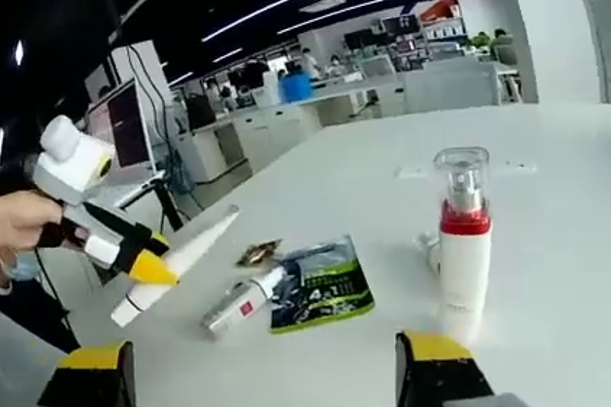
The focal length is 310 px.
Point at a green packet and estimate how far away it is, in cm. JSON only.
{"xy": [322, 287], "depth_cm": 34.6}
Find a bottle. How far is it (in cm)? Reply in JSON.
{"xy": [464, 210], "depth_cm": 16.7}
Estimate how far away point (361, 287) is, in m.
0.322
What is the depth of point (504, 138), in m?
0.543
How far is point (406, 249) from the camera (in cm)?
35.6
